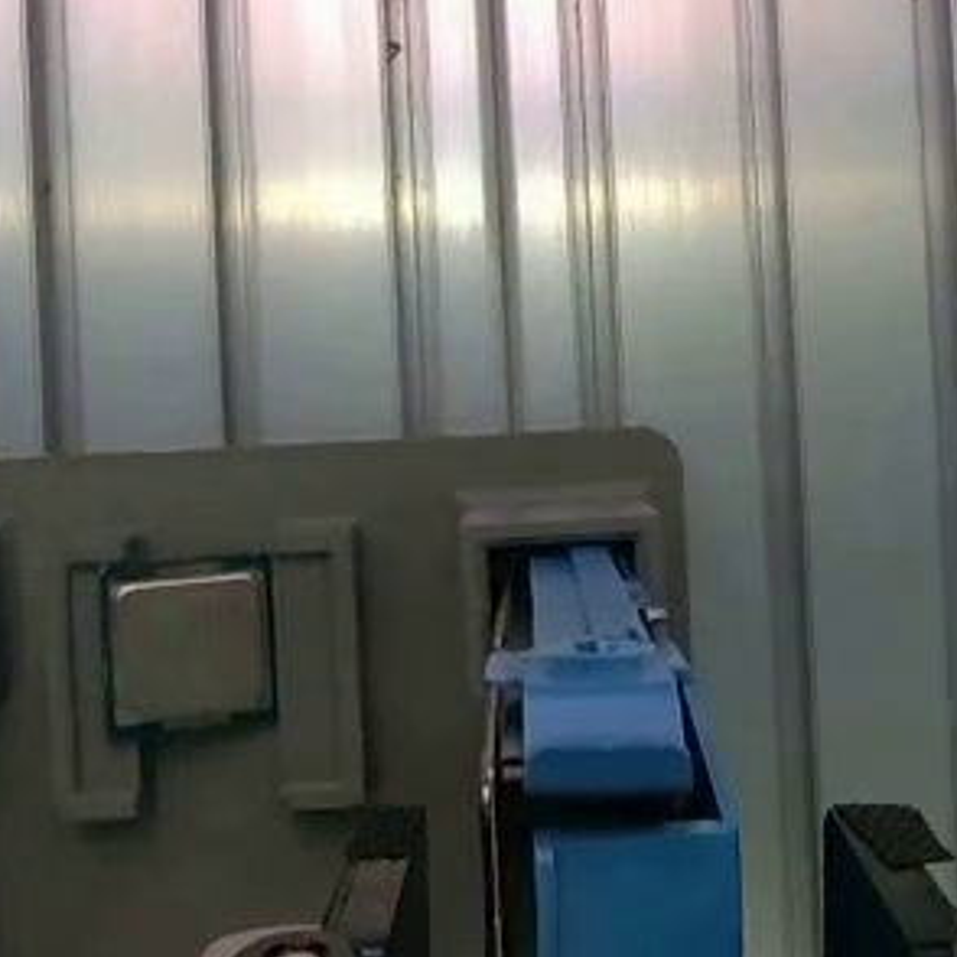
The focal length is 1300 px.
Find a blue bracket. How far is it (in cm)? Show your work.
Location: (636, 838)
Endpoints: (533, 833), (730, 806)
Size in pixels = sqrt((730 - 533)^2 + (833 - 806)^2) = 199 px
Actual size ≈ 2.0 cm
Distance from the camera = focal length * actual size / size in pixels = 1300 * 2.0 / 199 = 13.1 cm
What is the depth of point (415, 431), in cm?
29.1
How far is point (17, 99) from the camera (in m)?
0.289
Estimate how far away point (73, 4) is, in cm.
28.9
